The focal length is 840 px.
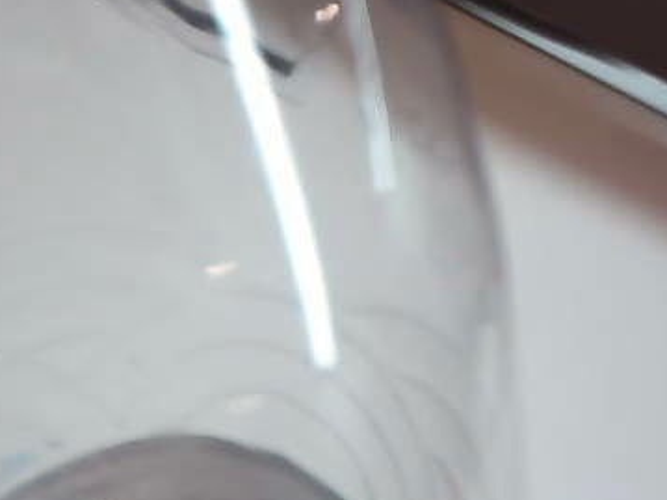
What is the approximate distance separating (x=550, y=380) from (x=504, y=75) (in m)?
0.20

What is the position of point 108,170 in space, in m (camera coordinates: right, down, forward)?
(-0.091, -0.032, 0.338)

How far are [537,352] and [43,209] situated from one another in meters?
0.20

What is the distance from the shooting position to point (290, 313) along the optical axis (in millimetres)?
333

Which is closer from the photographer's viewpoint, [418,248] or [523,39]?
[418,248]

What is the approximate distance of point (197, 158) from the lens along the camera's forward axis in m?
0.36

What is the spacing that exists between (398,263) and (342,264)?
24 mm

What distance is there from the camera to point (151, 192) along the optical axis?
0.34 meters

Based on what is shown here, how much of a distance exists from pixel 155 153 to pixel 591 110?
9.67 inches

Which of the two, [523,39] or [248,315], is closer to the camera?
[248,315]

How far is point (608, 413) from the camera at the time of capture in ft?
1.04

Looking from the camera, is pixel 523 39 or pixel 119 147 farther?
pixel 523 39

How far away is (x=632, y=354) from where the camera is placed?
13.60 inches

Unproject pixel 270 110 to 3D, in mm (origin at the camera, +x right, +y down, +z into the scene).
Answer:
(-29, -63, 388)

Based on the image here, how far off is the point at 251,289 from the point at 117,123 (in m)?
0.09

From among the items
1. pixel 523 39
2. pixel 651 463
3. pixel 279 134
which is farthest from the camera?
pixel 523 39

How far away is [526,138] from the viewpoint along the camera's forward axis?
43.1cm

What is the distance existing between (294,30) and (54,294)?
0.19m

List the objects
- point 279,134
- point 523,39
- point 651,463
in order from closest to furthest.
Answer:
point 651,463 → point 279,134 → point 523,39

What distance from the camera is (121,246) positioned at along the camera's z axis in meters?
0.33

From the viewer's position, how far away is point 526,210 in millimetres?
390

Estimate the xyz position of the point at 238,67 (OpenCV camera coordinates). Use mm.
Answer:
(-45, -85, 399)

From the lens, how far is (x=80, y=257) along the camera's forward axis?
1.062 ft
